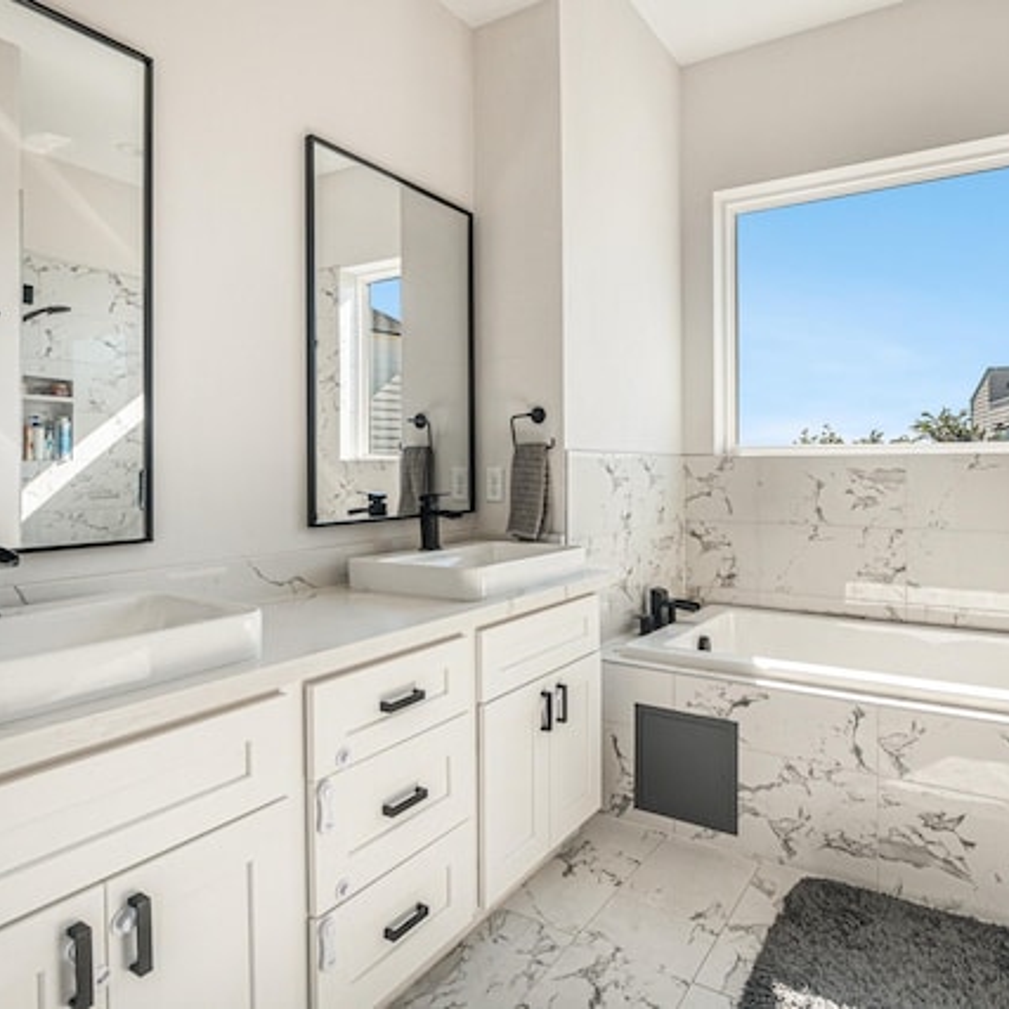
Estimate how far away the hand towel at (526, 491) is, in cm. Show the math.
Opposite edges: (533, 441), (526, 540)
Physical size ≈ 33.8 cm
Apparent size = √((533 − 526)² + (540 − 441)²) = 99 px
Focal length ≈ 720 px
Distance from the camera = focal length × physical size ÷ apparent size = 720 × 33.8 ÷ 99 = 245.8 cm
